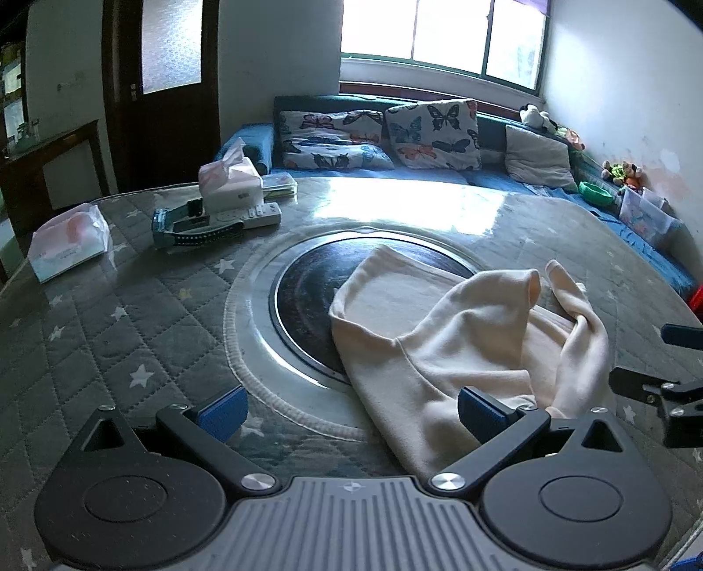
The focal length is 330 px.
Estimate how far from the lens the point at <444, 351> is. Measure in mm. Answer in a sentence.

The depth is 272 millimetres.

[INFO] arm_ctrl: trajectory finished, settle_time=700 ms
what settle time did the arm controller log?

It logged a settle time of 700 ms.

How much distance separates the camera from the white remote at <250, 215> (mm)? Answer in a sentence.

The white remote at <250, 215> sits about 412 millimetres away.

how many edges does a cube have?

12 edges

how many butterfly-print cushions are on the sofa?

two

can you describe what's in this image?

A gripper's view of a table with a grey quilted, star-patterned cover, a crumpled cream cloth item on a dark round centre, tissue packs off to the left, and a blue sofa with cushions under a window behind.

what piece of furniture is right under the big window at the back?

a blue sofa

